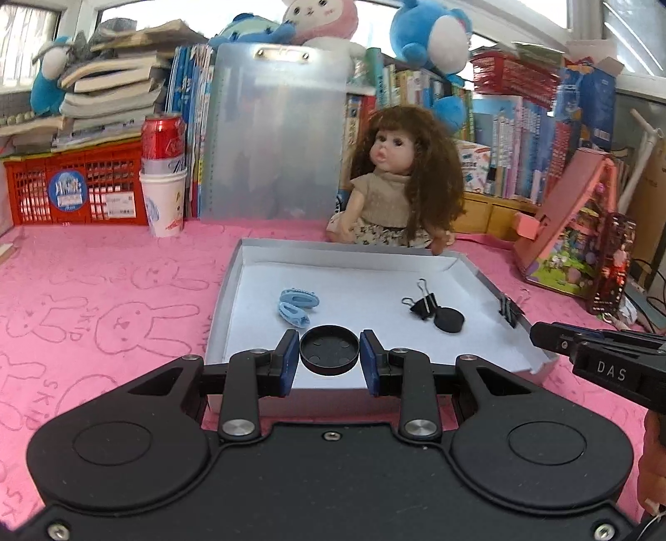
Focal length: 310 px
Is distance camera to the curly-haired doll at [402, 183] smaller than 0.68 meters? Yes or no?
Answer:
yes
Which one's nearer, the red can at [162, 137] or the pink bunny-print cloth at [104, 291]?
Answer:
That would be the pink bunny-print cloth.
How much farther than the surface at [101, 388] is the light-blue hair clip at [295, 311] from the camera?
Answer:
by 0.113 meters
Relative to the camera, is the grey tray at [227, 291] farther off than the surface at [552, 227]? Yes or no?
Answer:
no
How far are the pink bunny-print cloth at [104, 291] and the paper cup at [163, 204] from each other?
Answer:
Around 0.169 meters, point to point.
i need the depth for the paper cup at [163, 204]
Answer:
About 0.400 meters.
distance from camera to the flat black disc at [448, 319]?
Answer:
Maybe 0.302 meters.
Checking: how far is the black binder clip at [423, 304] from my camera right now?
Answer:
Roughly 0.322 meters from the viewpoint.
